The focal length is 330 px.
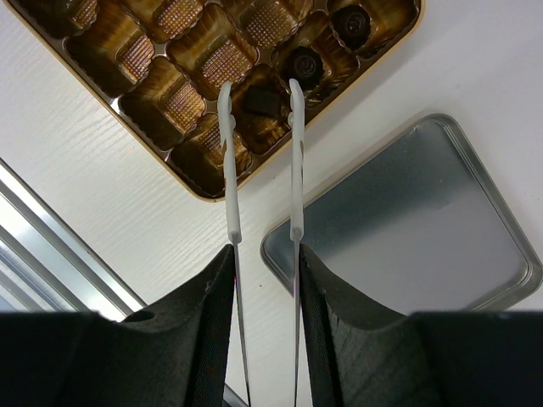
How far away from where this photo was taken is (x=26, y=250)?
27.9 cm

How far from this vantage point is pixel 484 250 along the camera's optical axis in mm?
290

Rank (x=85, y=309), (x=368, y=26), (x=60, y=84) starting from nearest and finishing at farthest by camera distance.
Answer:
(x=368, y=26), (x=60, y=84), (x=85, y=309)

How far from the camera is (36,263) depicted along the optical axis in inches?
11.09

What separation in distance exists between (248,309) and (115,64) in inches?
8.59

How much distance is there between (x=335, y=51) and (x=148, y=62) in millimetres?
121

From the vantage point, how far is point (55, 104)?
250mm

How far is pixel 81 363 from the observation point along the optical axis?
0.106ft

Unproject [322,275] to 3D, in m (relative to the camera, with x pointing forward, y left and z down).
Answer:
(0.107, -0.017, 0.023)

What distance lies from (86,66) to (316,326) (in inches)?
7.94

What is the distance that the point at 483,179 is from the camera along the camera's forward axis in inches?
10.71

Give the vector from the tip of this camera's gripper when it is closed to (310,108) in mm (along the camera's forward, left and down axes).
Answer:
(59, -28, -81)

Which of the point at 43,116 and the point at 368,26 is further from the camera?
the point at 43,116

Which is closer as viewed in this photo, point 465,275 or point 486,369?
point 486,369

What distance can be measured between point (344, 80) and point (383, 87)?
0.210ft

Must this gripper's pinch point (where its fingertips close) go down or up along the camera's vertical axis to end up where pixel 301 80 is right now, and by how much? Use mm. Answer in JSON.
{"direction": "up", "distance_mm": 102}

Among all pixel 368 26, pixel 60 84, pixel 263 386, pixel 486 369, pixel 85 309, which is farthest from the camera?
pixel 263 386

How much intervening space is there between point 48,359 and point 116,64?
222mm

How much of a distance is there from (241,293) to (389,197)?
0.150 m

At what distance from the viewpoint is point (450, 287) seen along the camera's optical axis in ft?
0.980

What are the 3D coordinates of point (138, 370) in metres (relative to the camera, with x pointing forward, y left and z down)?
(0.046, 0.018, 0.023)

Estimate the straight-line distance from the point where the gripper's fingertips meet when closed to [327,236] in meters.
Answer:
0.144

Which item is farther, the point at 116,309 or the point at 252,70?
the point at 116,309

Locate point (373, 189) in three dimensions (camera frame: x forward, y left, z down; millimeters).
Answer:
(273, -85, -12)

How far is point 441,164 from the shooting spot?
0.880 ft

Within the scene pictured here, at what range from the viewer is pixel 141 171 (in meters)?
0.265

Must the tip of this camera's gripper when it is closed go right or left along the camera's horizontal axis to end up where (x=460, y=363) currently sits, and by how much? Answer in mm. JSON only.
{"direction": "right", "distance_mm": 20}
